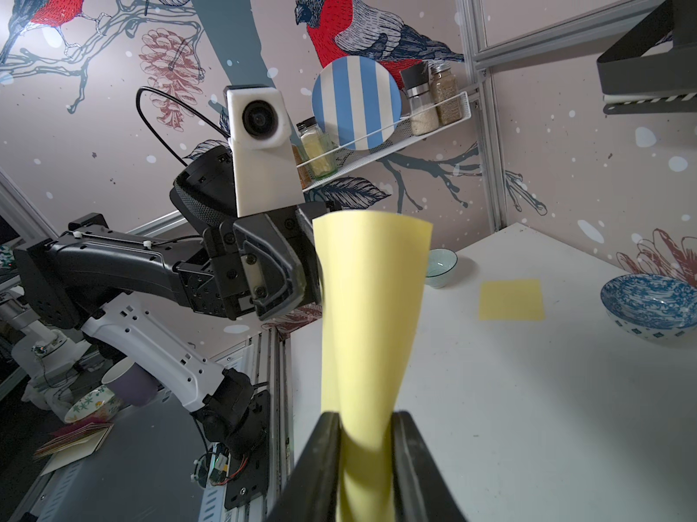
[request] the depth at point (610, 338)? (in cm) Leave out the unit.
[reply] 45.9
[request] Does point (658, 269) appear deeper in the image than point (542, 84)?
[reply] no
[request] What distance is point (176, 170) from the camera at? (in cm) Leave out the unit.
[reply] 66.4
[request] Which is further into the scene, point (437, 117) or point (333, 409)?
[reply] point (437, 117)
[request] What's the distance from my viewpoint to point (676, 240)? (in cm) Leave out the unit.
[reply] 46.5
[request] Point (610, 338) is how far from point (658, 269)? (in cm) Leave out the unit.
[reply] 17.5
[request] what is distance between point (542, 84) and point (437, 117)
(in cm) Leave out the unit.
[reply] 21.4
